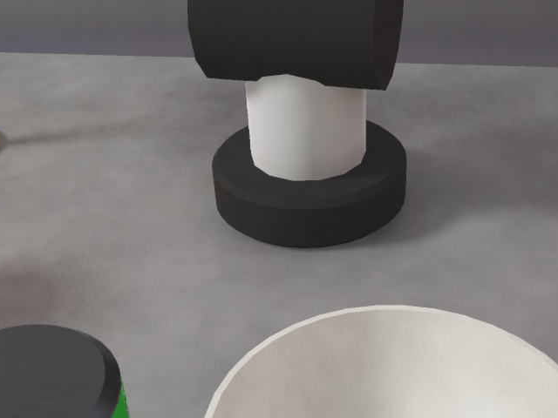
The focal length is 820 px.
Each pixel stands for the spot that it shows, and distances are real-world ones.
[request] dist the spot at pixel [108, 26] to the spot at pixel [283, 146]?
[reply] 42.7 centimetres
[request] Which one is closer up, the spot at pixel [302, 32] or the spot at pixel [382, 315]?
[reply] the spot at pixel [382, 315]
[request] Estimate the distance between the camera and the spot at pixel [283, 146].
[reply] 49.8 centimetres
[request] How far is the spot at pixel [500, 273] from me, looking through this camera?
[reply] 47.4 centimetres
[request] How far back from the lens is the spot at pixel [108, 26]?
[reply] 85.2 centimetres
[request] The spot at pixel [282, 379] — depth?
[reply] 36.1 centimetres
[request] The spot at pixel [501, 362]: more than 20 centimetres from the lens or not?
[reply] yes
